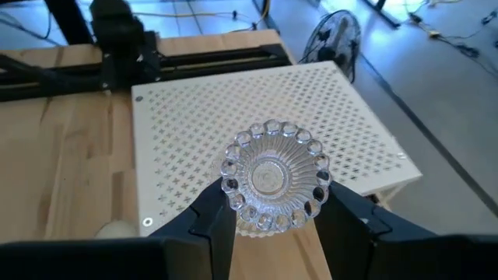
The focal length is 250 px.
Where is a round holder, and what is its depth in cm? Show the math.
Position in the image: (277, 178)
Edge pixels: (263, 124), (289, 229)
Apparent span = √((289 - 263)² + (229 - 124)²) = 108 px
Real span ≈ 3.7 cm
Distance = focal length × real span / apparent span = 250 × 3.7 / 108 = 8.6 cm
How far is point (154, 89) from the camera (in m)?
0.348
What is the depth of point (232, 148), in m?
0.088
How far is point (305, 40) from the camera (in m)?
2.401
